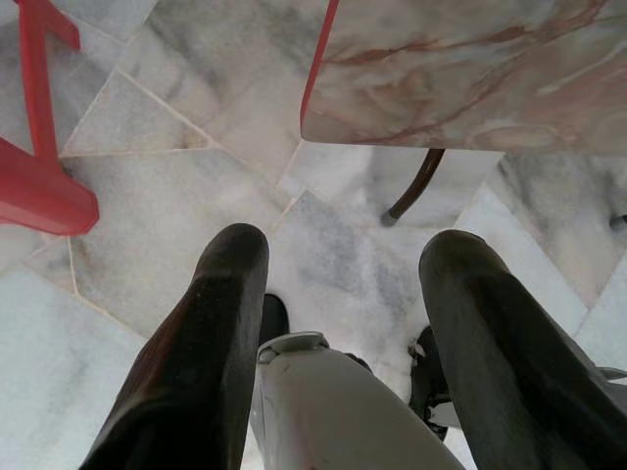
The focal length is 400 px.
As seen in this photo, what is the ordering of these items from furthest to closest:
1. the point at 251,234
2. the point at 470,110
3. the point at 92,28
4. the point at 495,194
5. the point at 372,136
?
the point at 495,194
the point at 92,28
the point at 372,136
the point at 470,110
the point at 251,234

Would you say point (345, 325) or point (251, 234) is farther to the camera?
point (345, 325)

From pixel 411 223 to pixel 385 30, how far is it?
471 millimetres

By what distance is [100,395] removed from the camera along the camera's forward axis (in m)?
0.571

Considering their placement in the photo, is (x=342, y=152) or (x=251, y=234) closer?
(x=251, y=234)

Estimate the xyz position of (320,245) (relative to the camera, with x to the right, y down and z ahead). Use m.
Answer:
(0.006, 0.014, 0.649)

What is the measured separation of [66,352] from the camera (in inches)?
22.40

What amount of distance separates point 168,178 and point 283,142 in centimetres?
19.0

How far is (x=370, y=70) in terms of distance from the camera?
0.280 m

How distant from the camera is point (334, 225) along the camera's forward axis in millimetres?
657

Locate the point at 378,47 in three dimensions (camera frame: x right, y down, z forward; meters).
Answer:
(0.039, -0.122, 0.254)

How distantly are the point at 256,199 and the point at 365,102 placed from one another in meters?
0.346

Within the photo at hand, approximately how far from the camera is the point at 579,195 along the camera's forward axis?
74.5 cm

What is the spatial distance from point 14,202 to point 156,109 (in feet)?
0.871

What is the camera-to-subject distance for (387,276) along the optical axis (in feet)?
2.177

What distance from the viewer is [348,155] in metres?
0.670

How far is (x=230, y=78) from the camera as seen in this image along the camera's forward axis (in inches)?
25.48

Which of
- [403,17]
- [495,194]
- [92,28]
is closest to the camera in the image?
[403,17]

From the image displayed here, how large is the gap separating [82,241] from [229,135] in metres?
0.274

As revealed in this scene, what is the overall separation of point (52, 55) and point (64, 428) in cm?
55.3

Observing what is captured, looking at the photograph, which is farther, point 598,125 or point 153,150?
point 153,150

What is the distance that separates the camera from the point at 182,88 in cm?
63.4

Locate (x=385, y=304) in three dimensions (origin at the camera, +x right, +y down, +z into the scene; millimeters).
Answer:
(113, 111, 659)
